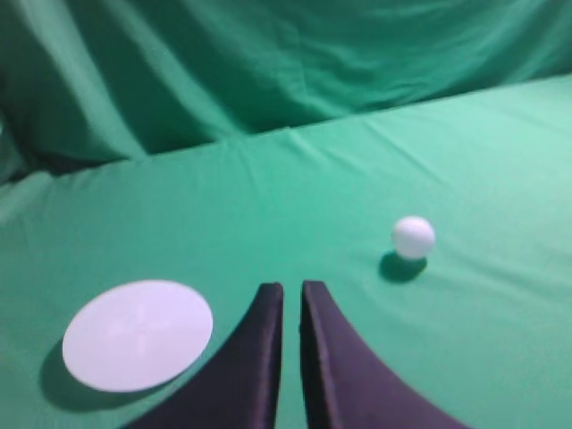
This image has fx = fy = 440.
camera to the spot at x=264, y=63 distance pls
~74.1 cm
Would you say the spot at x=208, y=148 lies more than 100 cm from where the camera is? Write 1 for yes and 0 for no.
0
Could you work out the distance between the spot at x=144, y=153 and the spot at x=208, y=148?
~11.1 cm
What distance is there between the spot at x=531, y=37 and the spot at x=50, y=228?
~88.3 cm
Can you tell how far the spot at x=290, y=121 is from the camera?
~80.0 cm
